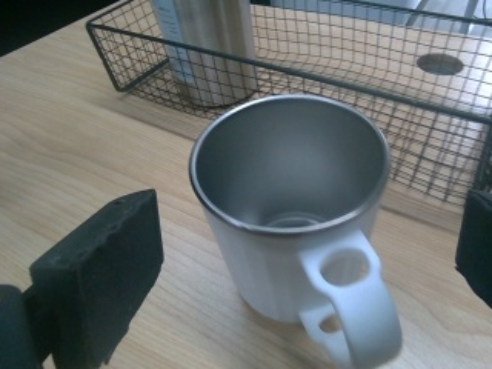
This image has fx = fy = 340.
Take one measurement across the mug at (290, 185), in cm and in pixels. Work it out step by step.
Real size ≈ 12.0 cm
Edge pixels: (284, 95), (300, 322)
Size in the image = √((300 − 284)² + (322 − 95)²) = 228 px
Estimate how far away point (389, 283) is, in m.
0.209
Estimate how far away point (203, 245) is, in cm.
23.7
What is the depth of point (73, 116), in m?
0.358
